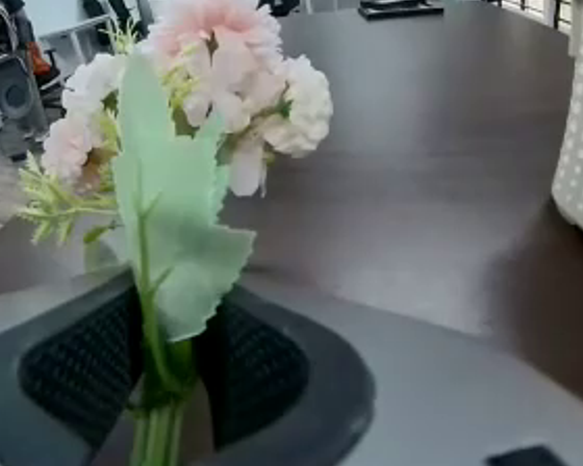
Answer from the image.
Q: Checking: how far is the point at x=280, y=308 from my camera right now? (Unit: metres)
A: Looks like 0.086 m.
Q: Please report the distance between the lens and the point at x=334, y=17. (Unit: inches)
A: That's 30.0 in.
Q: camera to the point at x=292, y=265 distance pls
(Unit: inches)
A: I'd estimate 8.2 in.
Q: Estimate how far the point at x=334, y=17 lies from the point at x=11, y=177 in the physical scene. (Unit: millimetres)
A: 2230 mm or so.
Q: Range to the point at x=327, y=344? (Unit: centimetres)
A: Its depth is about 7.4 cm.
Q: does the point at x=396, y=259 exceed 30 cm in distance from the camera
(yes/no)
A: No
